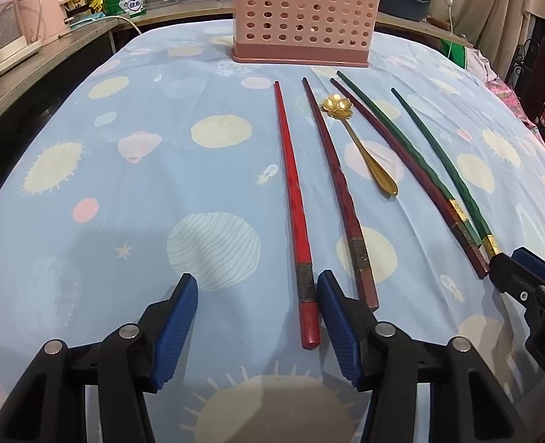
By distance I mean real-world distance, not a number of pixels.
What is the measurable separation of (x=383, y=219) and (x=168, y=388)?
142mm

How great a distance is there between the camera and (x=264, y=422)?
3.43 inches

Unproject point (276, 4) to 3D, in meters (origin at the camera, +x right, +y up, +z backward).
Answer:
(0.009, 0.238, -0.233)

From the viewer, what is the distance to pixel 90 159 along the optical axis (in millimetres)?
173

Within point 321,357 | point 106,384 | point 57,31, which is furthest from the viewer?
point 57,31

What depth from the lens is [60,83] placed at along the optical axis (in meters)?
0.40

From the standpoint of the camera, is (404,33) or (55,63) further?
(404,33)

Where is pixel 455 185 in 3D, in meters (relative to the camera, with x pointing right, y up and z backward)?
(0.140, 0.025, -0.175)

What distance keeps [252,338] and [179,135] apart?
15.4cm

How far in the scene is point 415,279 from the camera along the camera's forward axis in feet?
0.42

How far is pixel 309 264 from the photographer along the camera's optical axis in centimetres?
13.0

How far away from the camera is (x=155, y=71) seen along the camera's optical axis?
0.27 metres

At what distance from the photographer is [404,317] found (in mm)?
116

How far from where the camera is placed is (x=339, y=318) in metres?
0.09

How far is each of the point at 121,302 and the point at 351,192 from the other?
14.3 cm

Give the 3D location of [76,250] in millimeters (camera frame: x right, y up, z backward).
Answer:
(-111, -18, -127)

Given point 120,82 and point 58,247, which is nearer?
point 58,247

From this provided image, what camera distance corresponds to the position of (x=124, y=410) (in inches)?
1.79

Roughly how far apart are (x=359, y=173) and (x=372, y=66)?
0.23 meters

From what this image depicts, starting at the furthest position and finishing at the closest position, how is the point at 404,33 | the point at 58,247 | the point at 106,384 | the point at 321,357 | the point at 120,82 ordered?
the point at 404,33 > the point at 120,82 > the point at 58,247 > the point at 321,357 > the point at 106,384

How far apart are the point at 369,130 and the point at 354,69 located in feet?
0.46

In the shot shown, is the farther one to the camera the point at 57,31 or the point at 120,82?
the point at 57,31

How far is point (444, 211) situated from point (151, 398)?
194 mm
